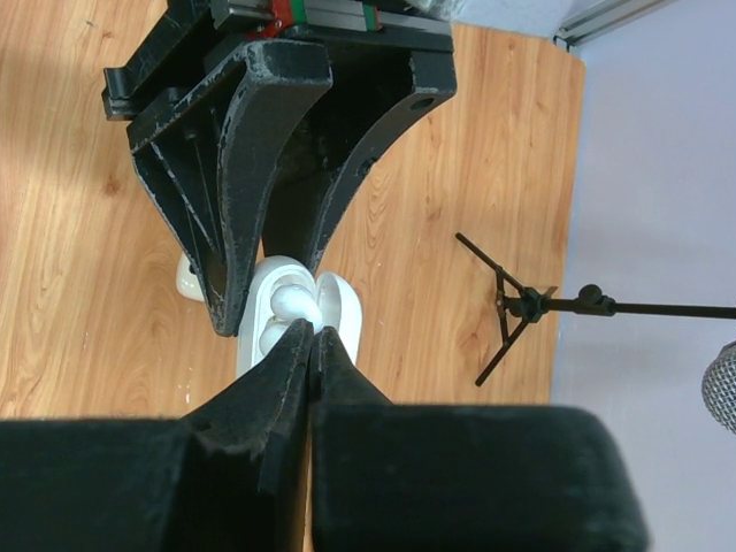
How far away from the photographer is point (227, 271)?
0.170 m

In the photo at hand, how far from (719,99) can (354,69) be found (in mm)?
623

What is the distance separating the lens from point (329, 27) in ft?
0.389

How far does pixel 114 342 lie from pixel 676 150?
665 mm

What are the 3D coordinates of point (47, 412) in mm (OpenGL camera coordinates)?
(-260, -111, -381)

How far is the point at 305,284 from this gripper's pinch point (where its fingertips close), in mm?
35

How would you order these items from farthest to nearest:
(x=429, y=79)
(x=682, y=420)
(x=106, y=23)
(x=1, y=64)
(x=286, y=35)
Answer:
(x=682, y=420) > (x=106, y=23) > (x=1, y=64) > (x=429, y=79) > (x=286, y=35)

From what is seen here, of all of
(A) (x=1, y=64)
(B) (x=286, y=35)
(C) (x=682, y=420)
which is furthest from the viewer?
(C) (x=682, y=420)

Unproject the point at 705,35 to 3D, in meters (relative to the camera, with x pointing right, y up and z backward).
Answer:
(0.406, 0.291, -0.618)

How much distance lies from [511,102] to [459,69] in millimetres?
93

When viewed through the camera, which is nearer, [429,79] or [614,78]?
[429,79]

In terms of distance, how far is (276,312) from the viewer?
0.569 feet

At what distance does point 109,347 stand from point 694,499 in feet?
1.988

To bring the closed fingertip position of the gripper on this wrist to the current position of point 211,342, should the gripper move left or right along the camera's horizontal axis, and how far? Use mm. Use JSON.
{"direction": "left", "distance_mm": 131}

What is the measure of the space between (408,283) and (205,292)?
0.399 metres

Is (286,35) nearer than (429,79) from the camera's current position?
Yes

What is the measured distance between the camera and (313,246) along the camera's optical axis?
0.612 feet

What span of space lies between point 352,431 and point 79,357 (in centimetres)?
43.7

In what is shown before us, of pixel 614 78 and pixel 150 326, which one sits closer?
pixel 150 326

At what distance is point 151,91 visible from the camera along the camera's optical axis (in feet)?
0.517

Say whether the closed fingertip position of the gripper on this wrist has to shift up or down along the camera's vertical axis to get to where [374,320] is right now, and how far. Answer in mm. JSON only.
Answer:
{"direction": "down", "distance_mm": 32}

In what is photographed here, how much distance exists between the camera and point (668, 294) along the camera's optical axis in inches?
23.72

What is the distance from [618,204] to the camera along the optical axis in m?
0.674

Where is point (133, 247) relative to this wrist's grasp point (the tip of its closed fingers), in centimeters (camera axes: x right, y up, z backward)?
(-18.8, 4.2, -26.9)

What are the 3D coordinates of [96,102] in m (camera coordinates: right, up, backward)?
(-0.232, 0.148, -0.402)

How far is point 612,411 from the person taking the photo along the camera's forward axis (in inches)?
24.86

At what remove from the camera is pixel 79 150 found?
395mm
